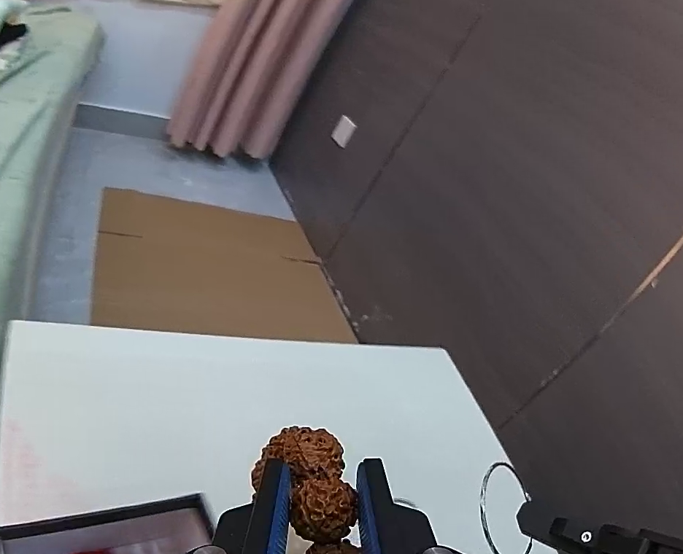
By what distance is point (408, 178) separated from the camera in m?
1.133

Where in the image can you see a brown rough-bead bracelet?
[317, 553]

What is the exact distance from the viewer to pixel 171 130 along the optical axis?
1506mm

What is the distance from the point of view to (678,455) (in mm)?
510

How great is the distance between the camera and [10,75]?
0.576 m

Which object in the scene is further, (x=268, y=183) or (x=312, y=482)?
(x=268, y=183)

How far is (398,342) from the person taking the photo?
1.075m

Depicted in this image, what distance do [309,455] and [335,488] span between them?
12 millimetres

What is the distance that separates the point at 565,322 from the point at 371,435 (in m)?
0.537

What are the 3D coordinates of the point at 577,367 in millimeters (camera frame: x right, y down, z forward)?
(413, 143, 695)

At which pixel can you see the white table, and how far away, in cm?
(143, 402), 27.3 cm

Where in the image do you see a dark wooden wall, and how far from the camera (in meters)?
(607,176), 0.700 meters

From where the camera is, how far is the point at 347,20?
59.50 inches

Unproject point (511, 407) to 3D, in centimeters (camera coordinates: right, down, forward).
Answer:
(32.7, 24.0, 78.9)

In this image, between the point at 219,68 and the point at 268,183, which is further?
the point at 268,183

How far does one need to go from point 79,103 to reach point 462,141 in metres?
1.331

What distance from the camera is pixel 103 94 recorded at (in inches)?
55.20

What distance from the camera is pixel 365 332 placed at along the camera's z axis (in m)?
1.180

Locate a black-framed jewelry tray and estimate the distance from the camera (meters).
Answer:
[112,549], 0.177 meters

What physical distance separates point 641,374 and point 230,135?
4.834 ft

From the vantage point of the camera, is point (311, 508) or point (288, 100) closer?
point (311, 508)
